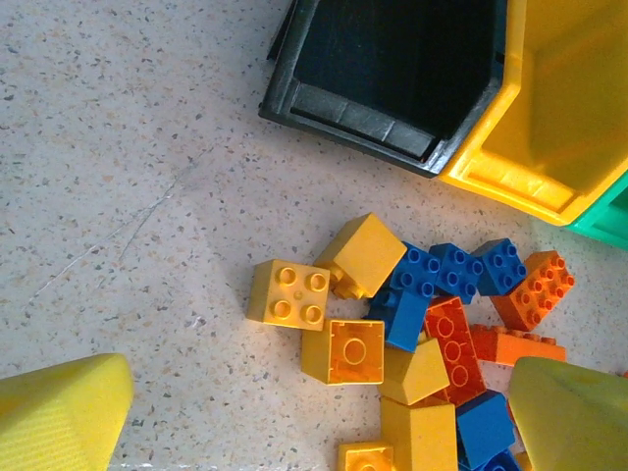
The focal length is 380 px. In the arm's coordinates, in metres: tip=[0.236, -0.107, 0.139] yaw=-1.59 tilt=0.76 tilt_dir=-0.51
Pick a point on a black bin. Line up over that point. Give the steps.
Black bin: pixel (343, 103)
Going straight down, the gripper lands at: (224, 336)
Error right in the picture: about 0.054 m
Error up in the picture: about 0.129 m
Picture right, in the arm's axes = (cos(yaw), sin(yaw)) = (cos(-1.59), sin(-1.59)) = (-0.019, -1.000)
Picture up, in the arm's axes = (-sin(yaw), cos(yaw)) = (1.000, -0.019)
Move = error right * picture right + error up * picture up = 0.054 * (-0.019, -1.000) + 0.129 * (1.000, -0.019) = (0.128, -0.056) m
Target = tip + move = (0.236, -0.107) + (0.128, -0.056) = (0.364, -0.163) m
Distance to move = sqrt(0.128^2 + (-0.056)^2) = 0.140 m
Already lined up (within 0.02 m)? 0.140 >= 0.02, so no
